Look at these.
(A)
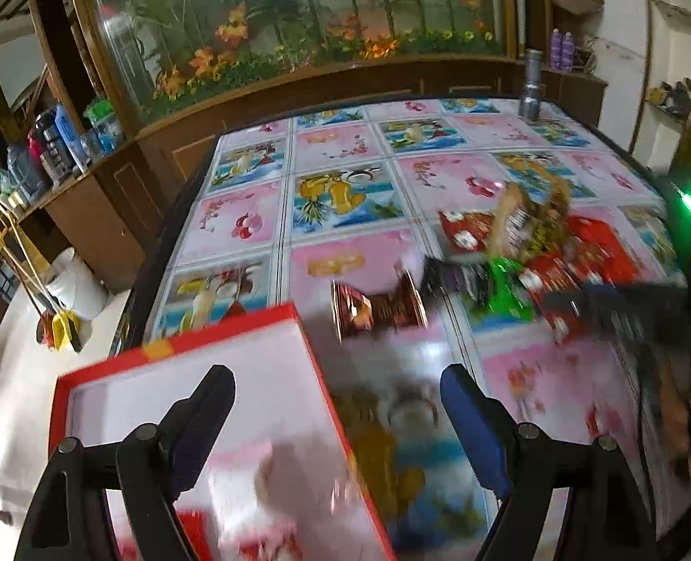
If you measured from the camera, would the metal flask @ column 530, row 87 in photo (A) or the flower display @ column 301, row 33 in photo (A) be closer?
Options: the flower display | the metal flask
the metal flask
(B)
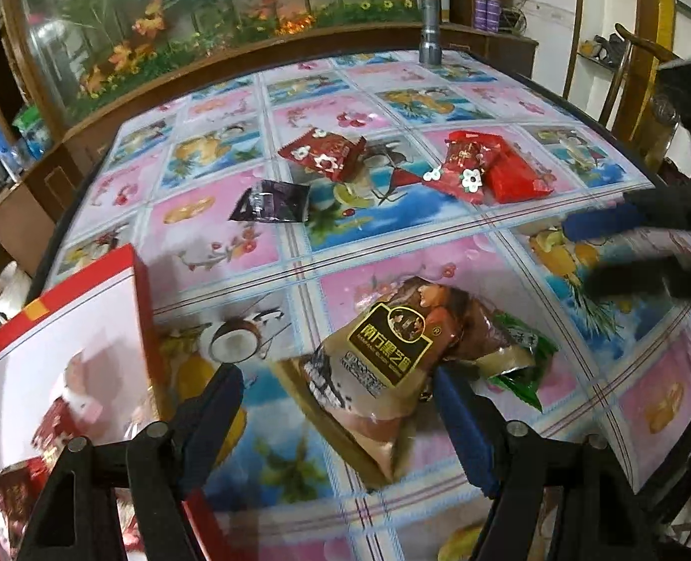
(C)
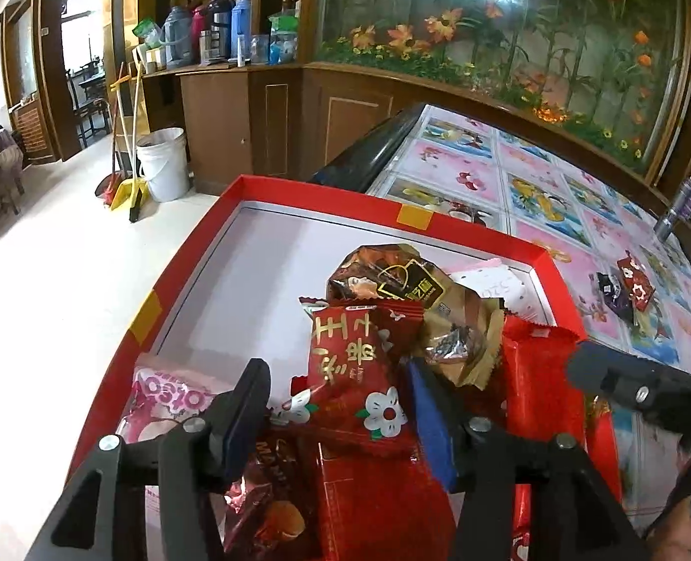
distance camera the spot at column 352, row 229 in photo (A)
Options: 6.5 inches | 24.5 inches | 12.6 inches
12.6 inches
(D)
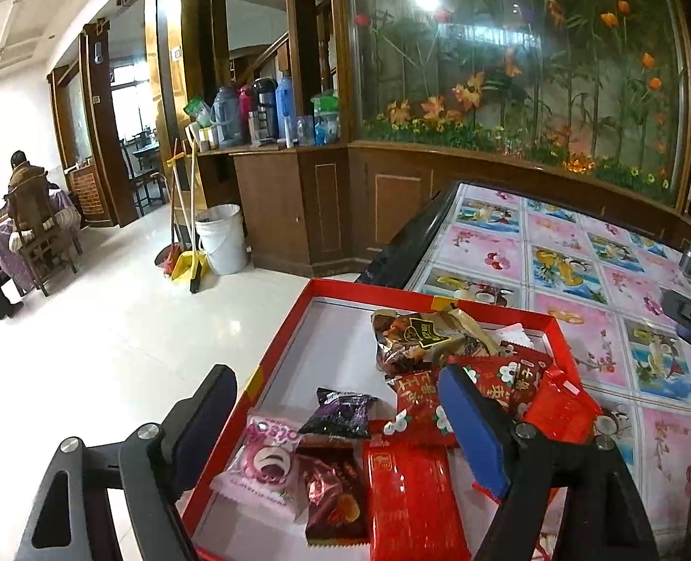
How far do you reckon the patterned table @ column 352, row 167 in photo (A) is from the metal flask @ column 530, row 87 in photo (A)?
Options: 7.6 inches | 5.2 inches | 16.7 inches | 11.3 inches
16.7 inches
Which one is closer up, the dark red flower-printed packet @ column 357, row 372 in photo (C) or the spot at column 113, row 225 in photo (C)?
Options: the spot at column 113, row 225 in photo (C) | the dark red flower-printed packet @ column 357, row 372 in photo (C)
the dark red flower-printed packet @ column 357, row 372 in photo (C)
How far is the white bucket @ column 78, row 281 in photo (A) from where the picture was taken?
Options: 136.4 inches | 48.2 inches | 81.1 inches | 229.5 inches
48.2 inches
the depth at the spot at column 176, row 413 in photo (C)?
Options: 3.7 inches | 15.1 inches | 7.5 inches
3.7 inches
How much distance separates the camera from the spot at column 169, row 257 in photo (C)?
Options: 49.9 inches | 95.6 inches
49.9 inches
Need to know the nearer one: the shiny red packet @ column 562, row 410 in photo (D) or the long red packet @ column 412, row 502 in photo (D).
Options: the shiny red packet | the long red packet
the long red packet
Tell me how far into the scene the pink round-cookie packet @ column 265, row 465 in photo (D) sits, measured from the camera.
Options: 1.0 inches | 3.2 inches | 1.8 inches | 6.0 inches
6.0 inches
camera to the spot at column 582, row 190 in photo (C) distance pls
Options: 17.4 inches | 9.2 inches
17.4 inches
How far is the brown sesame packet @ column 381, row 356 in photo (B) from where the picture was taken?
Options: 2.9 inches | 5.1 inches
5.1 inches
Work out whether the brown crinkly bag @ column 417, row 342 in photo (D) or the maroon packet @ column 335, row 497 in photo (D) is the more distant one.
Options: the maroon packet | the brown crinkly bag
the brown crinkly bag
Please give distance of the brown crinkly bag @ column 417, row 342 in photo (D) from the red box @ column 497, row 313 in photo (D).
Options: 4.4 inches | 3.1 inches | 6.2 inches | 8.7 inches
4.4 inches
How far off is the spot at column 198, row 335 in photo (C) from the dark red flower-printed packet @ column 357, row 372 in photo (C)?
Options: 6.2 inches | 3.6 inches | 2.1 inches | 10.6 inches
3.6 inches
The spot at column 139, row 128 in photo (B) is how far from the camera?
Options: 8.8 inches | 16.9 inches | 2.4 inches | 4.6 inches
16.9 inches
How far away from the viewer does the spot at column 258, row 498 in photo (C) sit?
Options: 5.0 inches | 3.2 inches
3.2 inches
